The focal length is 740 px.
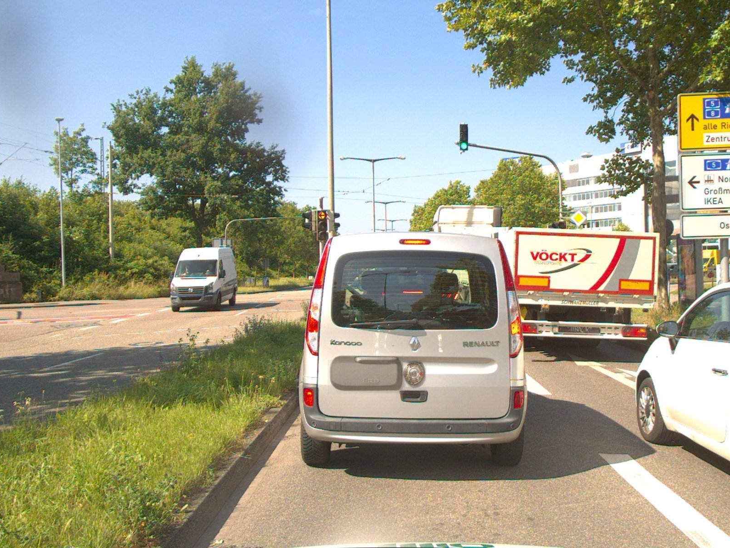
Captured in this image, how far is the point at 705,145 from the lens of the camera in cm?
1519

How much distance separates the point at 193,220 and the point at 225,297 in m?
43.3

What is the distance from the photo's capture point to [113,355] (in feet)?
49.4

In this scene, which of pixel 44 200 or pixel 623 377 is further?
pixel 44 200

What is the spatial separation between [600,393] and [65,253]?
135ft

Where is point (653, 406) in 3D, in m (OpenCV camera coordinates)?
(2.65, 1.16, 6.67)

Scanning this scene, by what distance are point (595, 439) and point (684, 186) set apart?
1021 centimetres

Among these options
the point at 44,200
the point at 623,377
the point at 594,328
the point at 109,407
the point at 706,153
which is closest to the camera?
the point at 109,407

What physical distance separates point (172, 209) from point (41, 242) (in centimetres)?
2829

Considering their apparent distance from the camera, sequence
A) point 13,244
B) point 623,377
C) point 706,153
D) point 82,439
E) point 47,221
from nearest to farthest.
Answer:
1. point 82,439
2. point 623,377
3. point 706,153
4. point 13,244
5. point 47,221

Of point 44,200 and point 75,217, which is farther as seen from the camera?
point 44,200

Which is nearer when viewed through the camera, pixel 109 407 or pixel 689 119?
pixel 109 407

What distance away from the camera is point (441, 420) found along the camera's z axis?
17.2 ft

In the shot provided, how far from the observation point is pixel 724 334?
579 cm

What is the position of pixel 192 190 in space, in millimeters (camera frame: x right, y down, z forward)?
(-16023, -7400, 69216)

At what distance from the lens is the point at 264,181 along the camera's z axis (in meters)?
79.2

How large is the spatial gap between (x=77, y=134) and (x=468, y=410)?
56.6 m

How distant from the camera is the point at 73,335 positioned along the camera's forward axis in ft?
70.2

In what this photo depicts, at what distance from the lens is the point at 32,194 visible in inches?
2164

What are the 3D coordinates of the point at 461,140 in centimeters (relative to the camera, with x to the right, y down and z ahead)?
(314, -411, 2368)

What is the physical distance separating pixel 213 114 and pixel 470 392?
67589mm

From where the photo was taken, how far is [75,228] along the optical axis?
51.4 meters

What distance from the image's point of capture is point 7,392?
10.5 meters
